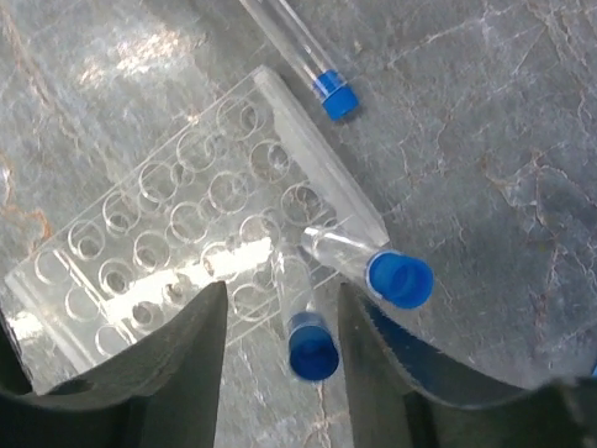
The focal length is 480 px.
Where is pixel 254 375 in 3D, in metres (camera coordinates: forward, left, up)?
(0.225, 0.021, -0.071)

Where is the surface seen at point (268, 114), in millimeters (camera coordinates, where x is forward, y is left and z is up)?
(199, 12, 45)

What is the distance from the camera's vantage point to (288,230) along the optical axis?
20.6cm

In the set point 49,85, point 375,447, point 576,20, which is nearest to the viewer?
point 375,447

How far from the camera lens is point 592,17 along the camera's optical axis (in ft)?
0.59

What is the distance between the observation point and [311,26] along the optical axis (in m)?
0.19

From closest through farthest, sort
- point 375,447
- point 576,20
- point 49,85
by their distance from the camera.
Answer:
point 375,447, point 576,20, point 49,85

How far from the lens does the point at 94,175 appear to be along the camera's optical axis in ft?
0.70

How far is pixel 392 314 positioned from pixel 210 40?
0.455 ft

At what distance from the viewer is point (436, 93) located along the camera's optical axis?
191mm

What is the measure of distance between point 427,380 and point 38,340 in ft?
0.72

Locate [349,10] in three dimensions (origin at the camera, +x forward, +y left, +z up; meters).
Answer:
(0.188, -0.020, 0.083)

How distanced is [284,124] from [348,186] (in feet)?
0.10

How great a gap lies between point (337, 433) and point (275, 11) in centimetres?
18.8

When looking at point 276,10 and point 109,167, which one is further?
point 109,167

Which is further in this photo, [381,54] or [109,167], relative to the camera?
[109,167]

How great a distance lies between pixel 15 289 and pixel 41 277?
16mm

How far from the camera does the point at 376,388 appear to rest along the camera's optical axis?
8.4 centimetres

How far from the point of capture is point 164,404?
0.07 metres

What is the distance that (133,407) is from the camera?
0.06 meters

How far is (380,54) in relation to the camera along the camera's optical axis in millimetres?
190

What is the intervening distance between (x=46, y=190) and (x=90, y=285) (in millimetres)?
48

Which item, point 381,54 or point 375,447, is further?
point 381,54
